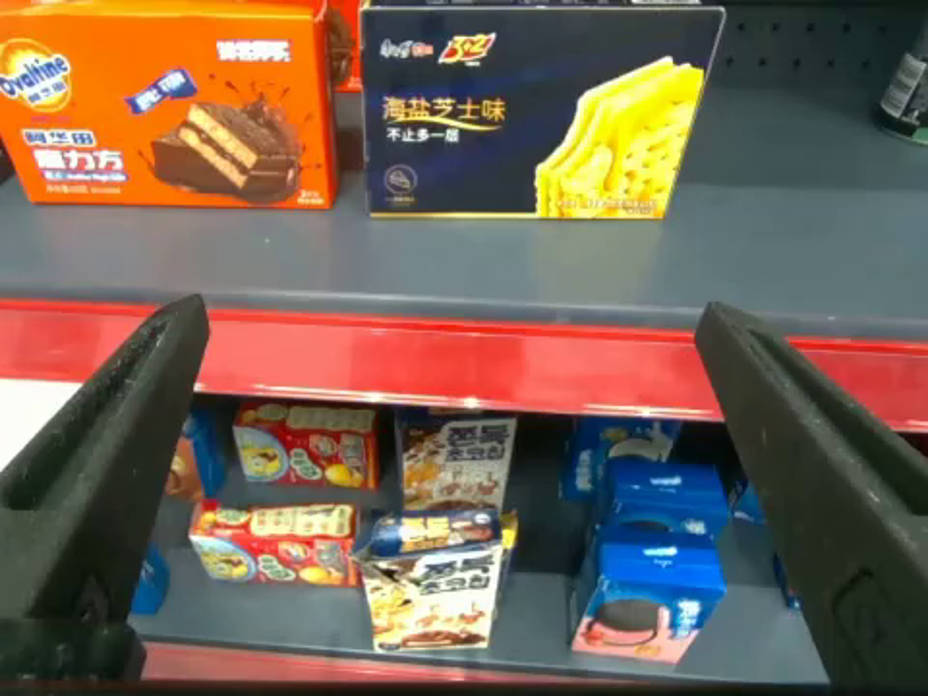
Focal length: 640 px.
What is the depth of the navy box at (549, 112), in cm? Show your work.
Real size ~ 15.8 cm
Opposite edges: (366, 112), (693, 112)
Apparent size = 693 - 366 = 327 px
Distance = focal length * real size / apparent size = 640 * 15.8 / 327 = 30.9 cm
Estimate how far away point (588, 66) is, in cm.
29.2
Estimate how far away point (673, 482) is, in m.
0.561
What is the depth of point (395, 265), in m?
0.313
